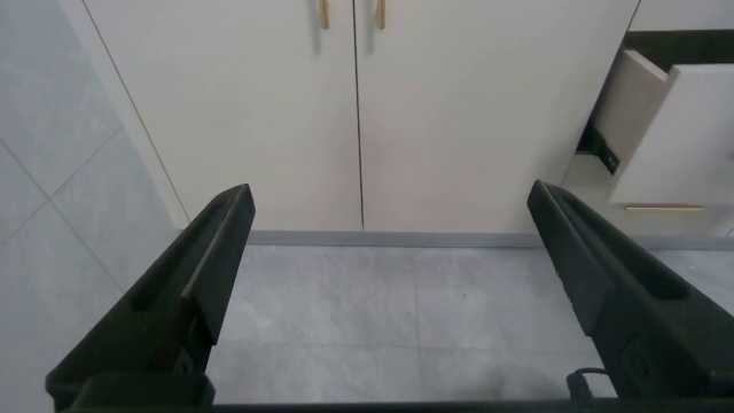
How far back from point (621, 101) is point (444, 283) along the optical axis (millimetres)? 317
More than 900 mm between the camera and point (650, 129)? Reply YES or NO. NO
How far does the camera sit from point (498, 339) (millimetres)? 830
Estimate depth: point (176, 91). (Unit: millimetres) 655
